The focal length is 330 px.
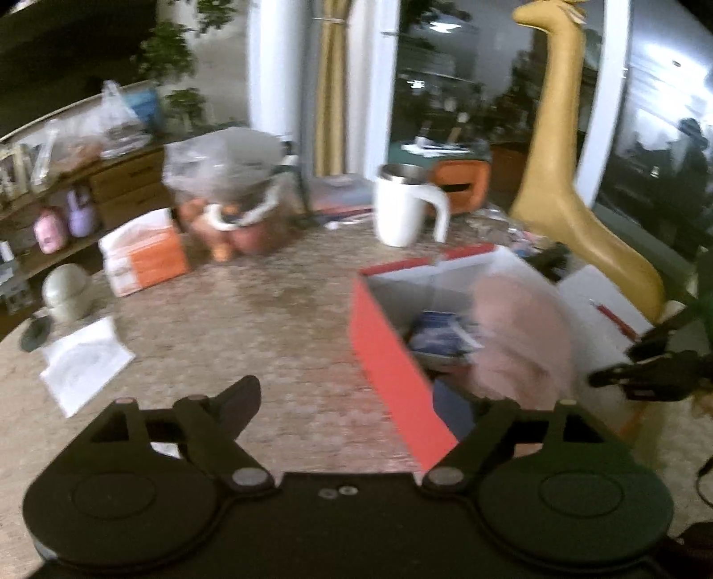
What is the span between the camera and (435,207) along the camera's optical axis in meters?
0.635

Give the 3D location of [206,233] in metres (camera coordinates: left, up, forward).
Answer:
(0.235, 0.113, 0.497)

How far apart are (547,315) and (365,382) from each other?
203mm

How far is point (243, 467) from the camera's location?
0.200ft

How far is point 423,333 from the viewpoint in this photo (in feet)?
1.198

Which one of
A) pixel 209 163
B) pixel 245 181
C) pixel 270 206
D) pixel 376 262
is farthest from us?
pixel 376 262

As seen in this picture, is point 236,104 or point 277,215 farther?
point 236,104

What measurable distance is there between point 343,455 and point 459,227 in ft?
1.740

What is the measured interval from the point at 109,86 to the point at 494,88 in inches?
119.11

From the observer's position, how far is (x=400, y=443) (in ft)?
0.994

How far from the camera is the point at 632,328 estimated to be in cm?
44.3

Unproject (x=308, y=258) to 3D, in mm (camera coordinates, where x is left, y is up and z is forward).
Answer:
(69, 73, 540)

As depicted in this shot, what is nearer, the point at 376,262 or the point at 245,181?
the point at 245,181

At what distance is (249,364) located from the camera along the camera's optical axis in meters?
0.369

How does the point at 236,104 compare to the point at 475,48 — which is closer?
the point at 236,104

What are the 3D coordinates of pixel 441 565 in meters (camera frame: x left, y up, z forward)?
(-0.014, -0.040, 0.037)

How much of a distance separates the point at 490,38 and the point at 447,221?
112.11 inches

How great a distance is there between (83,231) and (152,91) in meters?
0.794

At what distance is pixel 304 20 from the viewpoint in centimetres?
118.0

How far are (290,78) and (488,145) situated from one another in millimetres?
1886

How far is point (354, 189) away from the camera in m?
0.656

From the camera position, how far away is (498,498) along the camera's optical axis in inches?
1.94

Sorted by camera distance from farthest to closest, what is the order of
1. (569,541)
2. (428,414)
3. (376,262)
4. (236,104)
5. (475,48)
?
(475,48) > (236,104) > (376,262) > (428,414) > (569,541)
